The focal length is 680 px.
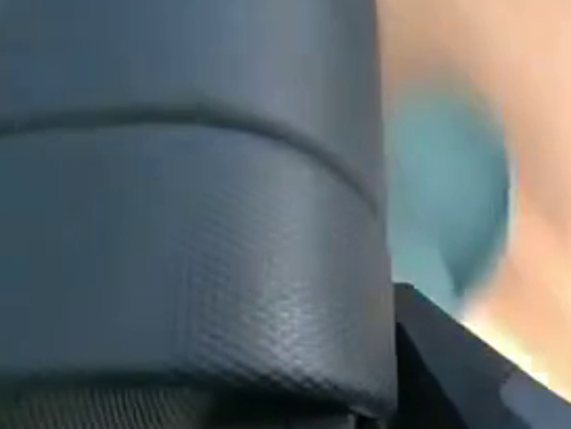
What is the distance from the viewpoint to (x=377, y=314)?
77 millimetres

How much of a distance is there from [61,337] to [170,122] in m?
0.03

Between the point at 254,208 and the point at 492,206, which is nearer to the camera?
the point at 254,208

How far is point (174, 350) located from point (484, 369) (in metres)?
0.04

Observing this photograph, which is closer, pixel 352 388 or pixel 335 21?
pixel 352 388

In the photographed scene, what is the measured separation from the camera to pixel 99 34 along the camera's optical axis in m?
0.08

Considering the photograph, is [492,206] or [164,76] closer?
[164,76]

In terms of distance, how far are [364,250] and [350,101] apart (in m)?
0.02

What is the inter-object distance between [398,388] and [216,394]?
0.093ft

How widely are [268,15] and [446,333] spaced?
0.149ft

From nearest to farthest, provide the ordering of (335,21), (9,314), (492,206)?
(9,314)
(335,21)
(492,206)

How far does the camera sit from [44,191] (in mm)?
70

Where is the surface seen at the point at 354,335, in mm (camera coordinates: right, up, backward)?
(7, -12, -70)

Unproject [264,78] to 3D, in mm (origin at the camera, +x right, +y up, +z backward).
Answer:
(-2, 16, -77)

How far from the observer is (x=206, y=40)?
78 mm

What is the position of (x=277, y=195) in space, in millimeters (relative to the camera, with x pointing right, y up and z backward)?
(-1, 2, -72)

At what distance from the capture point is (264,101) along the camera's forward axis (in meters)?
0.08

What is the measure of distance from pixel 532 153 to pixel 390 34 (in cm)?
8.8

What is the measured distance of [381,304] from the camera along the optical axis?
3.13 inches

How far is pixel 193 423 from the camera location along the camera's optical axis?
6.1cm

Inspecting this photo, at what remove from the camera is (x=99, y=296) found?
0.06 m

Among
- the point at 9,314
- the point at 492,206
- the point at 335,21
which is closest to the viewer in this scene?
the point at 9,314

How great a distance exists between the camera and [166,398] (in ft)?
0.20
